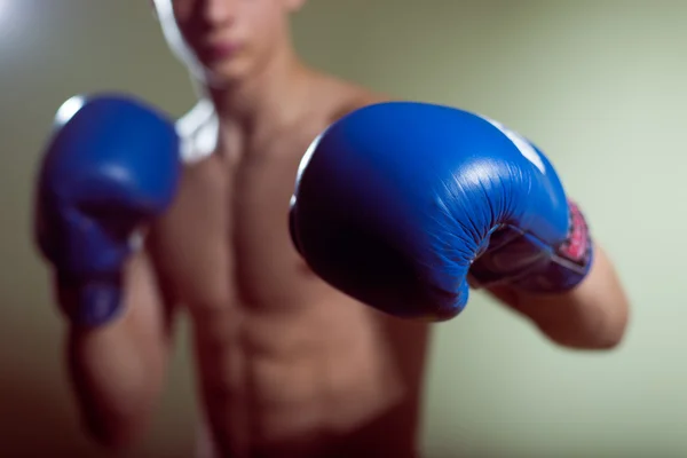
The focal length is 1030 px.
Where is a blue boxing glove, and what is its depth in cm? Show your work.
Pixel: (432, 210)
Edge pixels: (294, 191), (587, 235)
Size in pixels = sqrt((587 - 294)^2 + (235 - 191)^2) = 296 px
Actual size ≈ 23.0 cm
Distance from the camera = focal length * actual size / size in pixels = 1030 * 23.0 / 296 = 80.0 cm
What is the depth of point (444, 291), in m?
0.801
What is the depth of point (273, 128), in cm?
106.8
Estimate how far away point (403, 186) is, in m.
0.779
